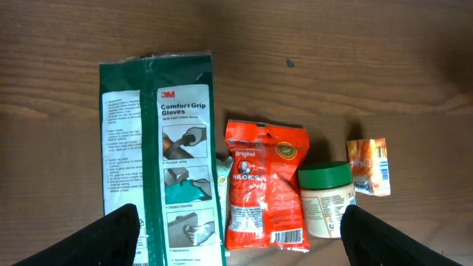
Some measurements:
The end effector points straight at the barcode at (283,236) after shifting 5.6 centimetres to the right and 17.2 centimetres down.
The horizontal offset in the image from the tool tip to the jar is 10.3 centimetres to the right.
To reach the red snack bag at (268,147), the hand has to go right.
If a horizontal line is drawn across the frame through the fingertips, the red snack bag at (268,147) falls above it.
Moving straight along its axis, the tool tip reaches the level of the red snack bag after 19.3 centimetres.
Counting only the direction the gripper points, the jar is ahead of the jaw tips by 15.7 centimetres.
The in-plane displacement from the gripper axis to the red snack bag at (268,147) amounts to 3.8 centimetres to the right and 7.7 centimetres down.
